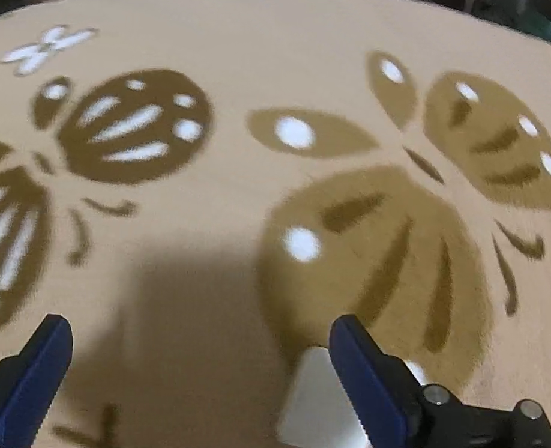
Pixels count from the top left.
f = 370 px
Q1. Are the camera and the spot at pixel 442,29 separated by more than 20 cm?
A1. Yes.

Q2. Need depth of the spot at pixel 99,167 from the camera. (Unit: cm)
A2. 22.9

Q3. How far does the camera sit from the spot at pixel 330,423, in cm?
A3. 15.5

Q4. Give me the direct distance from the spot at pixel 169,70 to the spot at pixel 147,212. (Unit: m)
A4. 0.134

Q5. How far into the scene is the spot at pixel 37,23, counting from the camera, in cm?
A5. 33.1

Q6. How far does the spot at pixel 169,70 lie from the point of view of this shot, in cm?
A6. 27.7

